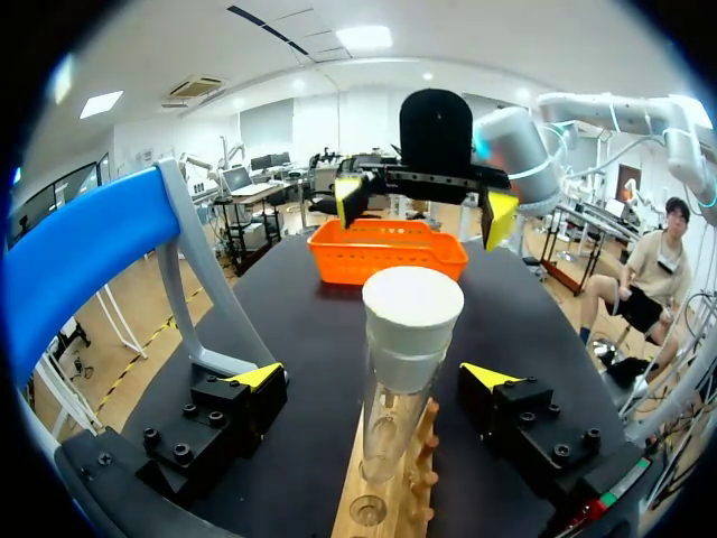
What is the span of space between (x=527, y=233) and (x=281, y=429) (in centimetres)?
398.6

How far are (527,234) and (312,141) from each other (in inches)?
187.90

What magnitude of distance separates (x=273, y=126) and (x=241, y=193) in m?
4.288

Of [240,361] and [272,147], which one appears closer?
[240,361]

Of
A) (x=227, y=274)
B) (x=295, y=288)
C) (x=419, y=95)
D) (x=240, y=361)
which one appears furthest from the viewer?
(x=227, y=274)

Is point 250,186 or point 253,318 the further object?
point 250,186

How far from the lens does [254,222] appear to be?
2.597 meters

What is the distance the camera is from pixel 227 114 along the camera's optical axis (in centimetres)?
409.7

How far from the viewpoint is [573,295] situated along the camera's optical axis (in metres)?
1.664

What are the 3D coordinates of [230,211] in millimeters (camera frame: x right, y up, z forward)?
(-1422, 702, 2057)

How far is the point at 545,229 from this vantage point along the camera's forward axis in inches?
132.89

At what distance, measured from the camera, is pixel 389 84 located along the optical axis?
11.892ft

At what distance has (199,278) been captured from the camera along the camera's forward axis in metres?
0.178

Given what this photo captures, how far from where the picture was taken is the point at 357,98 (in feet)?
13.050

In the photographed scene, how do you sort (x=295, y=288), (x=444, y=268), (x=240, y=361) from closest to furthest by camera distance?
1. (x=240, y=361)
2. (x=444, y=268)
3. (x=295, y=288)

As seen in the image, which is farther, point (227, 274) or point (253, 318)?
point (227, 274)

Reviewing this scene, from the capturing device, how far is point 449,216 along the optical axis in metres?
3.546

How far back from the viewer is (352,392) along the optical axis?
0.842 ft

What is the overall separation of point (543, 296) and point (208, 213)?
522.9 cm

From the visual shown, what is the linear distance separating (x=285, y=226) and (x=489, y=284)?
10.330 feet

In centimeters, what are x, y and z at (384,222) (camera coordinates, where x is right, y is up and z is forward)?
(3.4, 12.9, 52.2)

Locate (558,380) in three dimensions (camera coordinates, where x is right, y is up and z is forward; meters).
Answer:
(0.265, -0.141, 0.233)

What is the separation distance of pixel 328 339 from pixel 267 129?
6202mm
